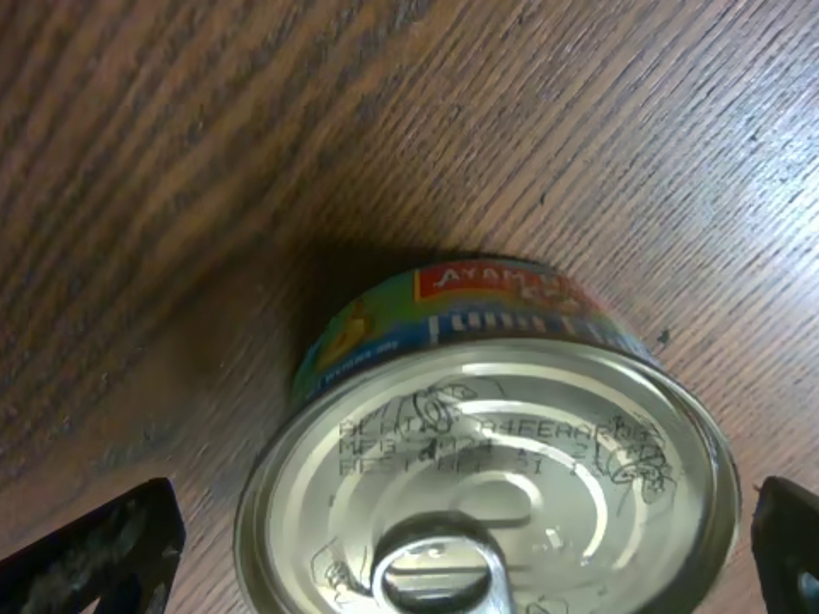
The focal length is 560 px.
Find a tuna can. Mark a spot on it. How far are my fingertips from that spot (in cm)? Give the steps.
Where the fingertips would meet: at (470, 508), depth: about 9.5 cm
Tuna can: at (497, 415), depth: about 7.7 cm
Forward = object depth - fingertip depth = 7.7 - 9.5 = -1.8 cm
Right of the fingertips: about 0.4 cm
Down from the fingertips: about -2.0 cm
Total distance = sqrt(forward^2 + right^2 + down^2) = sqrt((-1.8)^2 + 0.4^2 + (-2.0)^2) = 2.7 cm
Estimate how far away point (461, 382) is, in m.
0.07
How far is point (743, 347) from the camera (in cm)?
11.3
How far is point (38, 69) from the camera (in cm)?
7.9
